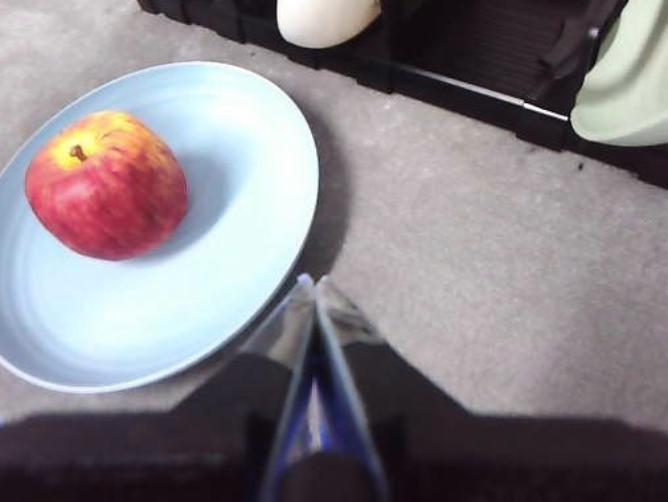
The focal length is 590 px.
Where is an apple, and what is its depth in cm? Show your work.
Position in the image: (107, 187)
Endpoints: (48, 229), (169, 148)
Size in pixels = sqrt((169 - 48)^2 + (229 - 148)^2) = 146 px
Actual size ≈ 6.9 cm
Distance = focal length * actual size / size in pixels = 590 * 6.9 / 146 = 27.9 cm
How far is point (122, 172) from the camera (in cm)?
27.9
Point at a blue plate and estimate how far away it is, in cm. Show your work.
Position in the image: (74, 322)
Endpoints: (5, 364), (280, 89)
Size in pixels = sqrt((280 - 5)^2 + (364 - 89)^2) = 389 px
Actual size ≈ 19.4 cm
Distance = focal length * actual size / size in pixels = 590 * 19.4 / 389 = 29.4 cm
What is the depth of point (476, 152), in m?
0.31
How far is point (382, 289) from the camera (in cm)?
28.5
